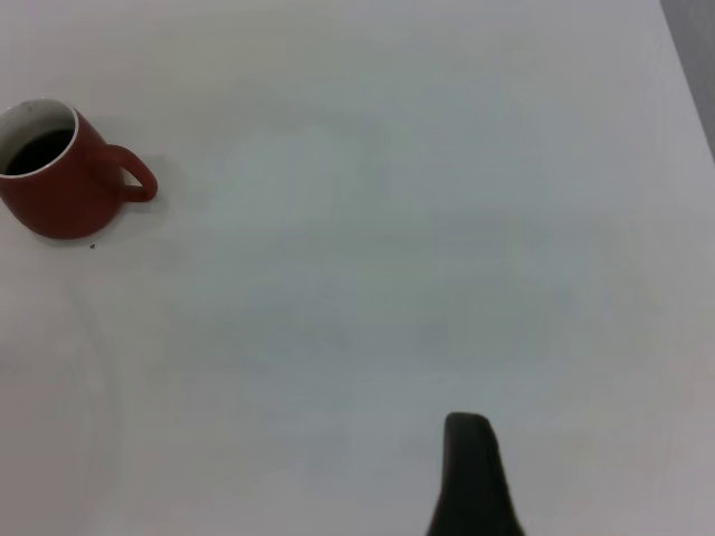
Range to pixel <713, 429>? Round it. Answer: around 48 cm
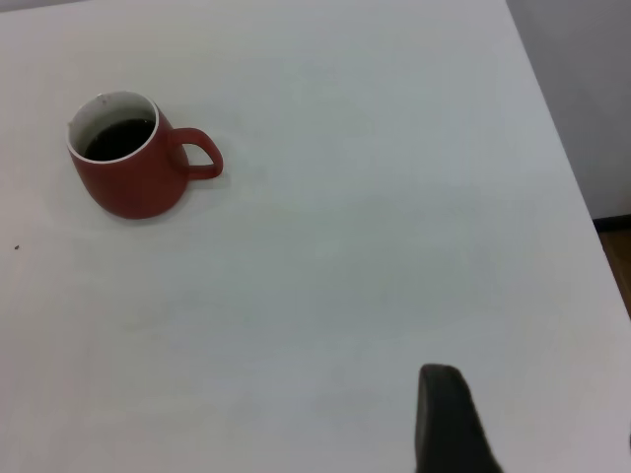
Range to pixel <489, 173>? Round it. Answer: around 59 cm
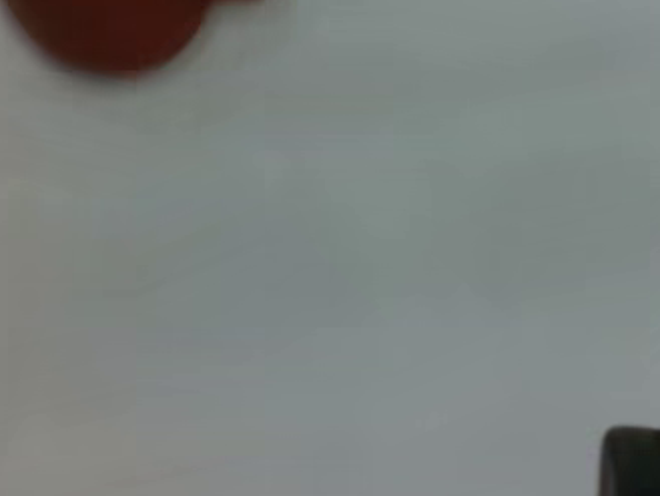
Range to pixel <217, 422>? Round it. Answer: around 50 cm
